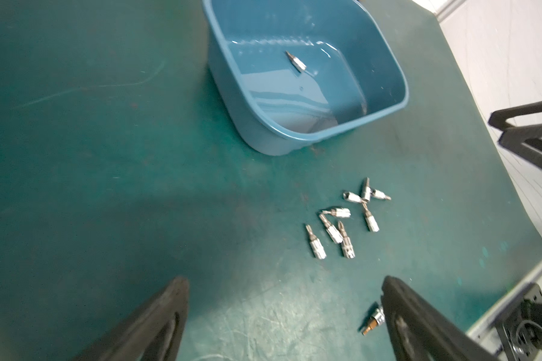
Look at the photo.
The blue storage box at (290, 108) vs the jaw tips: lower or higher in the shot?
higher
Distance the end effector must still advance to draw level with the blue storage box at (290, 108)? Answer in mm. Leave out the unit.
183
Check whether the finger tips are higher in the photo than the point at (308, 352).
yes
